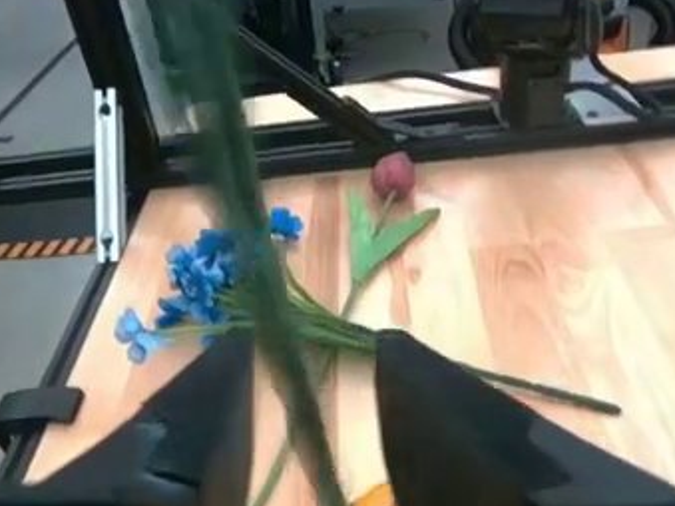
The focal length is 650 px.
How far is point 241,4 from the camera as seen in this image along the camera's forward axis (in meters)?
2.701

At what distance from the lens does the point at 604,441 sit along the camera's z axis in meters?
0.351

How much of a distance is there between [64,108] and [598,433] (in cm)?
296.7

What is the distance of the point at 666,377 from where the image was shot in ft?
1.246

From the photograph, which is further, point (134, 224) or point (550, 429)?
point (134, 224)

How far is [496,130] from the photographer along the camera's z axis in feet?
1.913

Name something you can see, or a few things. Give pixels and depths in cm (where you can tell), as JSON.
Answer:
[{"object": "blurred green stem", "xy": [259, 257]}, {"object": "red tulip", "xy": [391, 178], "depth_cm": 53.1}, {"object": "blue sprig", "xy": [206, 277], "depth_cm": 41.7}]

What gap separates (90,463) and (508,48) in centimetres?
54.0

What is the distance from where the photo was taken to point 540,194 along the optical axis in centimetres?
53.1

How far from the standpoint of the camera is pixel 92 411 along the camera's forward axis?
0.396 meters

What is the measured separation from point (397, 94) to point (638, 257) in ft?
1.047

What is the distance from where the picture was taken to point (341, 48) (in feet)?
9.620

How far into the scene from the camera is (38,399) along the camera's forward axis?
39.8 cm

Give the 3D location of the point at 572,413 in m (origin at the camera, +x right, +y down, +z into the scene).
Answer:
(0.125, 0.086, 0.367)

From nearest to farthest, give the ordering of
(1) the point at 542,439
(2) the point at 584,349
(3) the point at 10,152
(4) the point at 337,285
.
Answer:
(1) the point at 542,439, (2) the point at 584,349, (4) the point at 337,285, (3) the point at 10,152

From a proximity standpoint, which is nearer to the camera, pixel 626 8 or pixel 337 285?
pixel 337 285

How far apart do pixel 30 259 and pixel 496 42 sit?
6.001 feet

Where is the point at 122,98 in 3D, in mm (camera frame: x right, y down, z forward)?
(-191, -137, 548)
